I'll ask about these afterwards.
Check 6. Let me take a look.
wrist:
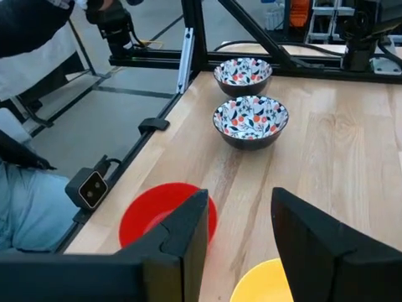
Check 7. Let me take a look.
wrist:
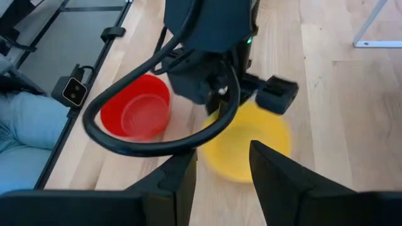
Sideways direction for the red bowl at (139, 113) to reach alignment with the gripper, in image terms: right.
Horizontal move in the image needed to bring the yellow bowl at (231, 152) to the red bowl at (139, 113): left.
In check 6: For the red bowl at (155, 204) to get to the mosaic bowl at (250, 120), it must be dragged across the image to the right.
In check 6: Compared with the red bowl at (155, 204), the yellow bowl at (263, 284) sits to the right in the photo.
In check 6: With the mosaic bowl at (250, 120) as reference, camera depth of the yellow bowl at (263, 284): closer.
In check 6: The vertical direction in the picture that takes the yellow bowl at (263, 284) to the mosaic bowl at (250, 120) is up.
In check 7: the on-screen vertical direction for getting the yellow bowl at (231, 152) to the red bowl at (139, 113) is up
